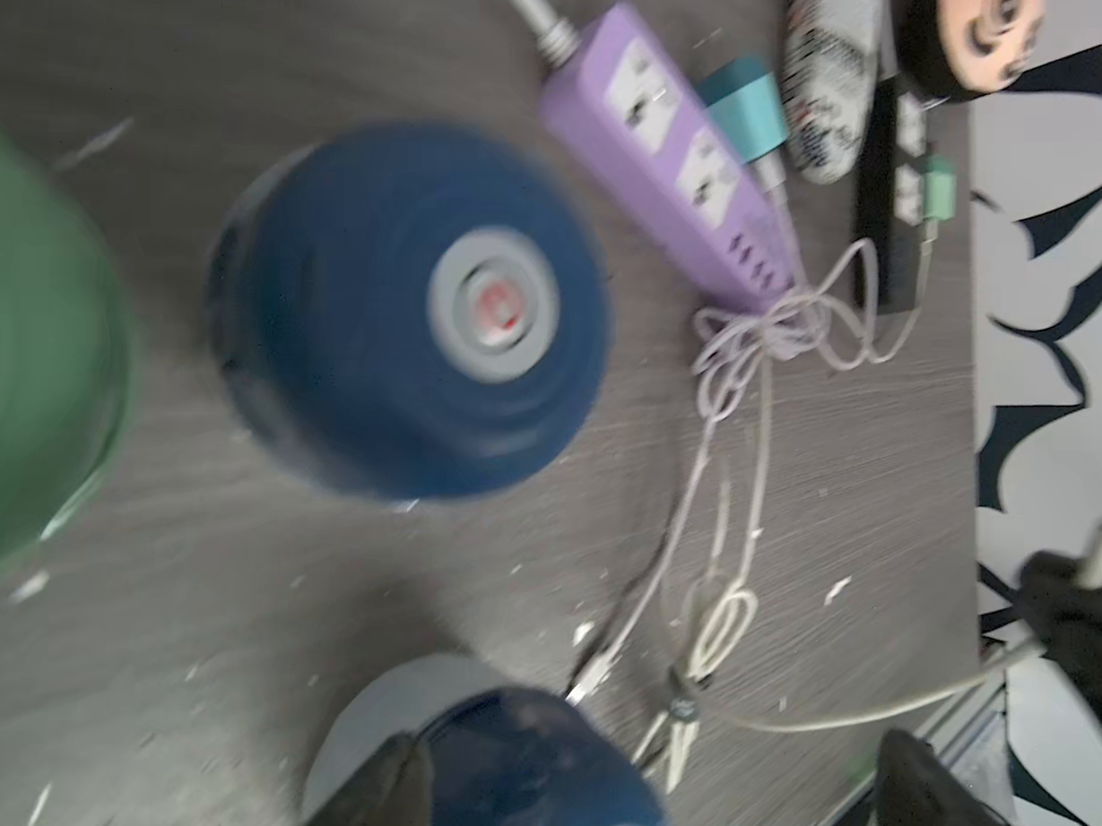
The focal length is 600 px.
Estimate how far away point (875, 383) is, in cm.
48.4
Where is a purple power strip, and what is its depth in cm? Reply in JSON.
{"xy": [625, 112], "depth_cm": 26.0}
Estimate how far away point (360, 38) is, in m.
0.22
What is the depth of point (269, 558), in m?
0.20
